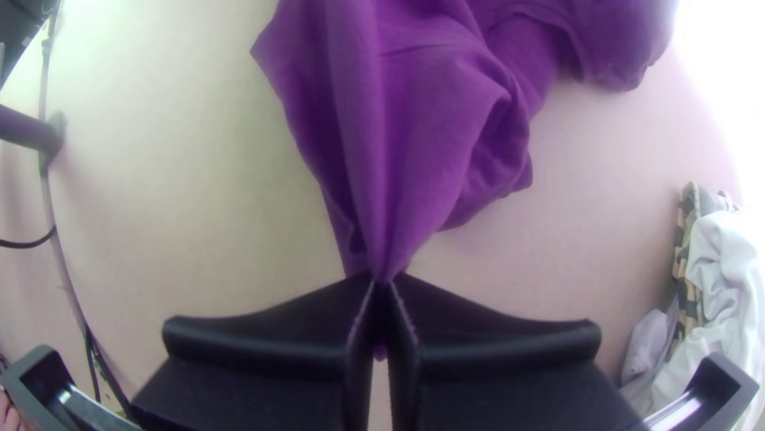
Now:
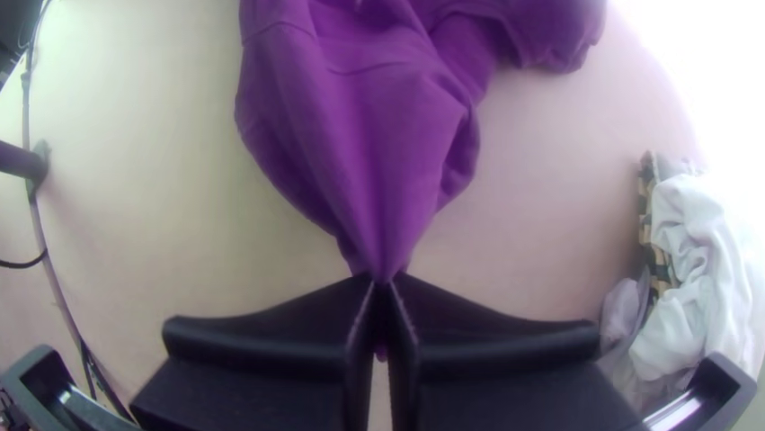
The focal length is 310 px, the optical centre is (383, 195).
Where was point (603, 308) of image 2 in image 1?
[631, 338]
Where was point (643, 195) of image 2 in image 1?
[681, 227]
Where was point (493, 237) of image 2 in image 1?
[539, 259]
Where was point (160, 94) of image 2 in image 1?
[188, 69]
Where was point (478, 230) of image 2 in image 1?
[525, 250]
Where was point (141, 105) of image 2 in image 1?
[167, 79]
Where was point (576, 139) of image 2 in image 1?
[626, 161]
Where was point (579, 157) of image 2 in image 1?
[627, 181]
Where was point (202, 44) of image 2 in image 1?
[240, 18]
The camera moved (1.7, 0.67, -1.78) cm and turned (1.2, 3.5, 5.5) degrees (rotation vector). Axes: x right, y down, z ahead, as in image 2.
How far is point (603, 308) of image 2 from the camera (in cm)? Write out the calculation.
In image 1: (631, 338)
Lens distortion: too large to triangulate
Estimated depth: about 20.2 cm
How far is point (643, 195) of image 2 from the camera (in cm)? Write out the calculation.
In image 1: (681, 227)
Lens distortion: too large to triangulate
Estimated depth: about 21.9 cm
